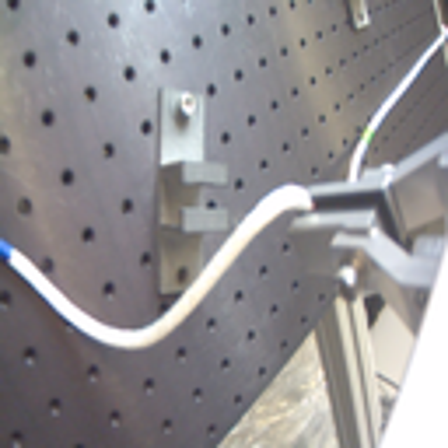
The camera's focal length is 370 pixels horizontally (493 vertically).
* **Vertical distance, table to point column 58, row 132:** 0.0 centimetres
